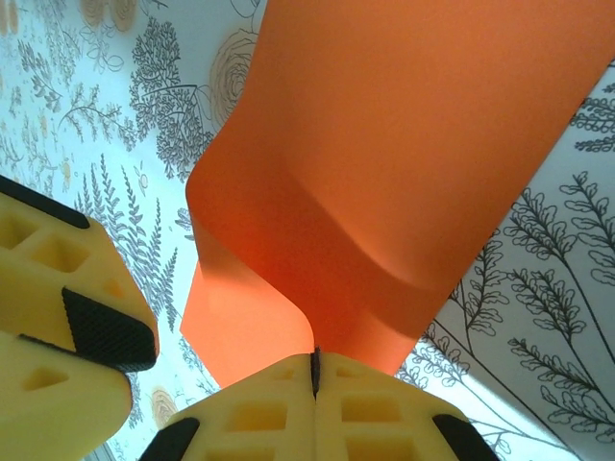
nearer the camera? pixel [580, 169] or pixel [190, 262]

Pixel [580, 169] is nearer.

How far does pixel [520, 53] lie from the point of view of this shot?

Approximately 7.8 cm.

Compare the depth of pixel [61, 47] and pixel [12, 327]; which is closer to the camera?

Pixel [12, 327] is nearer the lens.

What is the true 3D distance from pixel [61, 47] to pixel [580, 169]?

Roughly 31.1 cm.

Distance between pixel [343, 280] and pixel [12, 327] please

Roughly 8.6 cm.

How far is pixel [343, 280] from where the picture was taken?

The camera is 11.8 cm from pixel [343, 280].

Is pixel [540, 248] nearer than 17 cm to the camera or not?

yes

